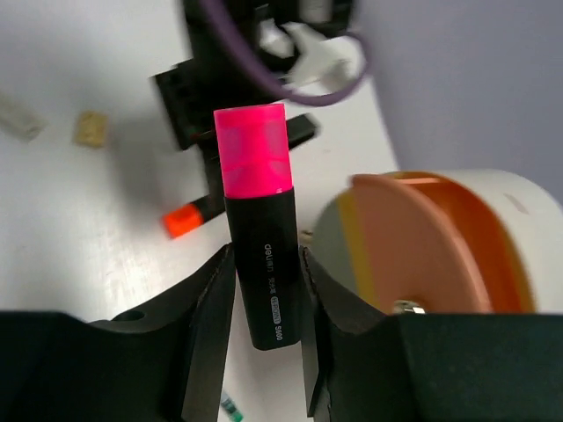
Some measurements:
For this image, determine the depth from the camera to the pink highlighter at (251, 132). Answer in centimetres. 12.2
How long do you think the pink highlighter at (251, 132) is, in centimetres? 9.7
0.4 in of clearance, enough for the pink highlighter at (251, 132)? No
